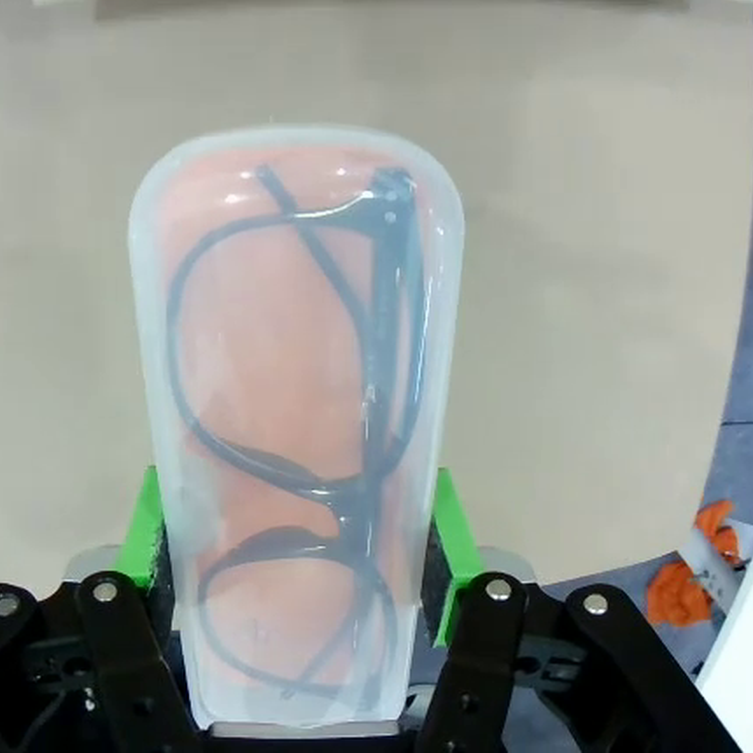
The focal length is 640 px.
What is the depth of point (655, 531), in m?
0.386
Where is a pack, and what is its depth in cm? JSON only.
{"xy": [293, 351], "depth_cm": 11.3}
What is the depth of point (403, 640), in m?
0.137
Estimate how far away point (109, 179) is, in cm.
28.0
